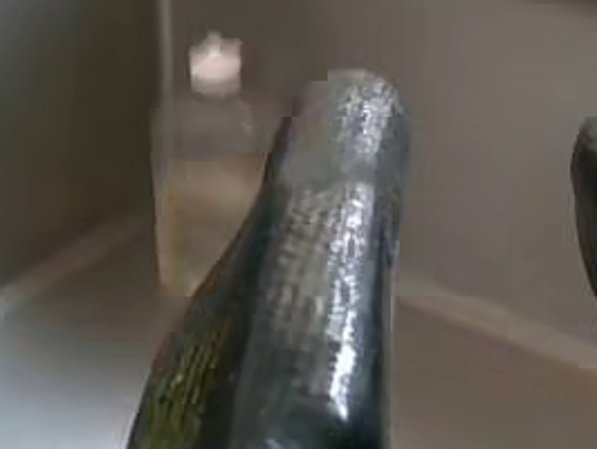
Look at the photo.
farther from viewpoint point (362,153) vs point (129,142):
Point (129,142)
the bottle at (203,169) camera distance:
56 cm
the bottle at (203,169) / point (149,50) distance:
11 cm
less depth (point (443,23) vs point (72,162)):
Point (443,23)
true distance point (72,162) to point (50,299):
9 cm
point (423,10) camera distance:
51 cm
depth of point (149,50):
61 cm
